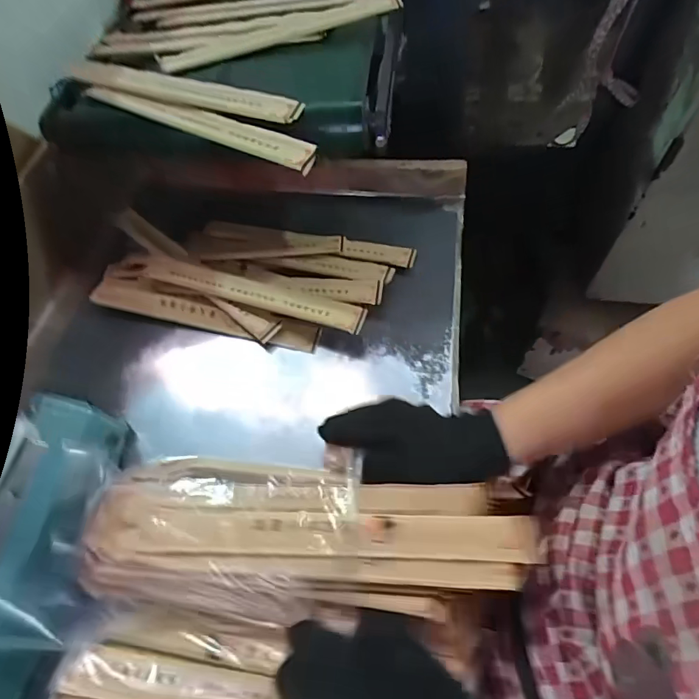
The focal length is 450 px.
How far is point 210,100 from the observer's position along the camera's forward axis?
0.432 metres

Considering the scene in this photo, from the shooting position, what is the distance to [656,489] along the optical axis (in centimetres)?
21.2

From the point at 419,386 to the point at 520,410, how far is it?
0.424 ft

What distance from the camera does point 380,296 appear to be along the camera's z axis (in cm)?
48.3

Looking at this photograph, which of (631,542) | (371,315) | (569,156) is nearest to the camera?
(631,542)

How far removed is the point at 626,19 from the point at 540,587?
683mm

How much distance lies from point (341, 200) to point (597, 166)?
1.846 ft

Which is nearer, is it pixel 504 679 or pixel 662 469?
pixel 662 469

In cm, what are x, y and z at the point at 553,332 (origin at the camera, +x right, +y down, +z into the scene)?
(37.5, -3.2, 83.6)

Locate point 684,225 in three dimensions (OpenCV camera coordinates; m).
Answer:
(0.505, -0.187, 0.683)

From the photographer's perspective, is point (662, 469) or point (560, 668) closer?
point (662, 469)

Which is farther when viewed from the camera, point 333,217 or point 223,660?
point 333,217

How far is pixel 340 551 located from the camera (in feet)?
0.996

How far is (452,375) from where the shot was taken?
17.67 inches

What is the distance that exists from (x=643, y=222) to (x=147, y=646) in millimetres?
803

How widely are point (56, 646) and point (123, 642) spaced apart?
42 millimetres

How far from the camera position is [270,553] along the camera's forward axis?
306 mm

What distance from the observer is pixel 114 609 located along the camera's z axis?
0.325 m

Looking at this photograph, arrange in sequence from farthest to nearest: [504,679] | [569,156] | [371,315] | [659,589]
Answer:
[569,156]
[371,315]
[504,679]
[659,589]

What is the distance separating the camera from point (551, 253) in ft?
3.303

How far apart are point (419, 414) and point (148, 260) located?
374mm

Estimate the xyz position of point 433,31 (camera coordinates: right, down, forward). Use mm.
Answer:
(145, -547, 781)

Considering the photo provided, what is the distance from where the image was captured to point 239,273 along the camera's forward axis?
1.709ft
